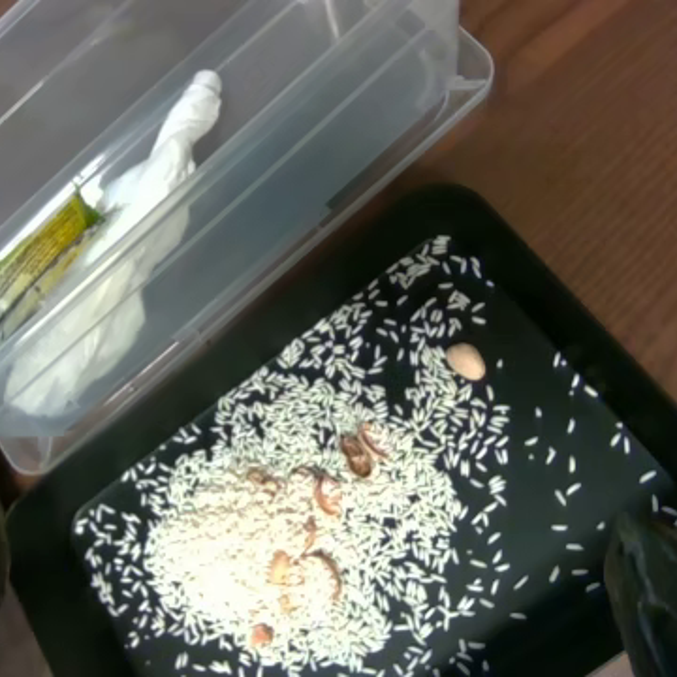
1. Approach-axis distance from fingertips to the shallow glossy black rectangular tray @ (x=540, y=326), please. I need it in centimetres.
About 18.0 centimetres along the axis.
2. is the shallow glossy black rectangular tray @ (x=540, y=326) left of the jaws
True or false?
false
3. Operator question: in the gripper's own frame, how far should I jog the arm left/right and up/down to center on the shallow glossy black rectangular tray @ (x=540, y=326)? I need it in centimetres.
The gripper should go 10.7 centimetres to the right and 3.9 centimetres down.
